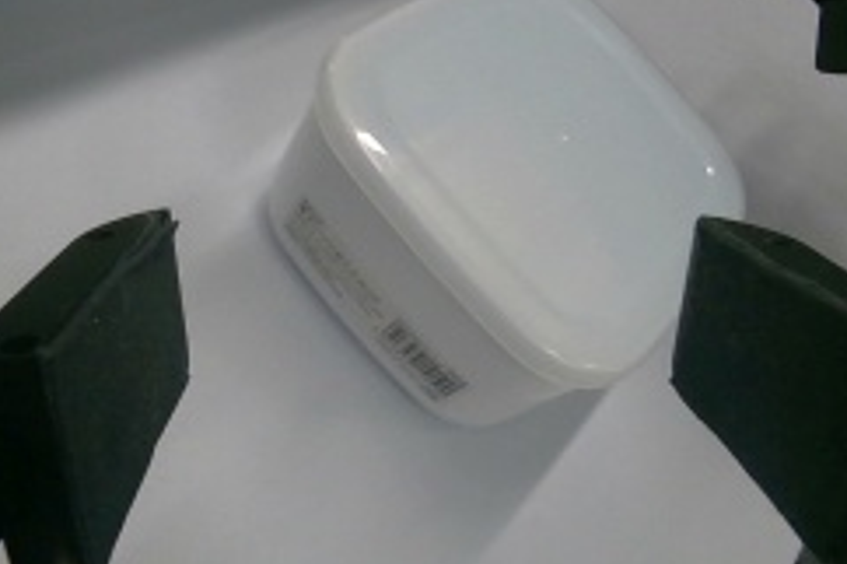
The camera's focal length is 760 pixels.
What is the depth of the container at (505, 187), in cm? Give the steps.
Actual span ≈ 10.8 cm
Edge pixels: (352, 37), (643, 355)
Apparent span = √((643 − 352)² + (355 − 37)²) = 431 px
Depth = focal length × actual span / apparent span = 760 × 10.8 / 431 = 19.0 cm
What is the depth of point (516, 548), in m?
0.223
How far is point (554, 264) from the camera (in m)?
0.189
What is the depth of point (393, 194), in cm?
17.9
